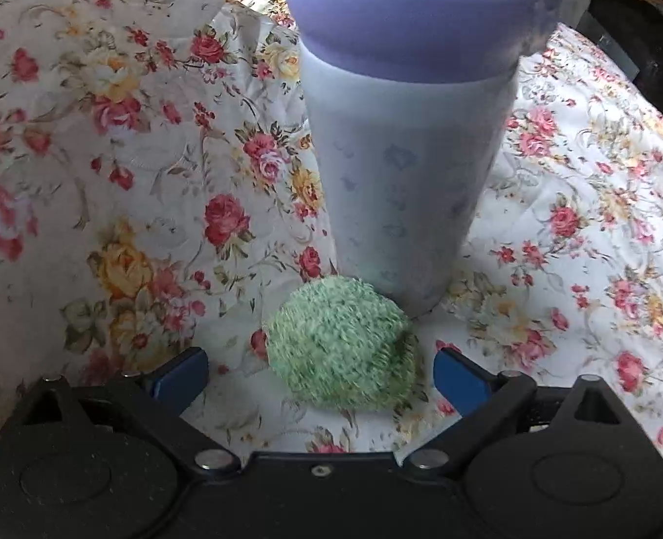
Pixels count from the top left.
From the lens, the surface at (628, 229) is about 7.8 inches away.
The vector from the surface at (305, 317) to the surface at (56, 135) has a length of 4.6 inches.
From the camera's viewpoint, the farther of the surface at (465, 343) and the surface at (305, 317) is the surface at (465, 343).
